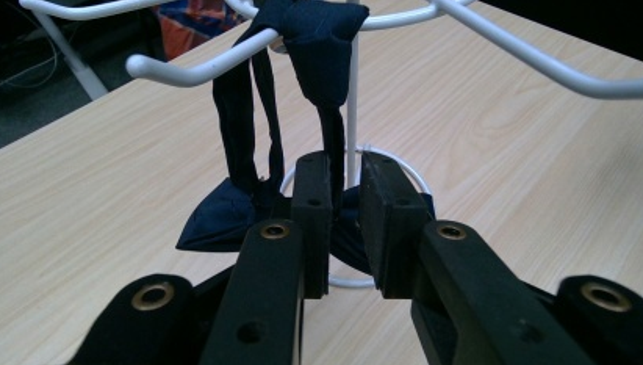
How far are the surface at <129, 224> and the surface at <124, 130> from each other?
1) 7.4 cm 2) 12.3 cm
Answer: 2) 12.3 cm
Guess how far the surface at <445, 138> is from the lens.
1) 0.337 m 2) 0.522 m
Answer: 1) 0.337 m
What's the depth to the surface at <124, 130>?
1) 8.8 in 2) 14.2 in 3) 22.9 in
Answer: 2) 14.2 in
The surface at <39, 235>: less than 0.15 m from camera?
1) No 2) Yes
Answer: 1) No
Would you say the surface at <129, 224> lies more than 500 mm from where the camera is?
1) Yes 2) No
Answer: 2) No
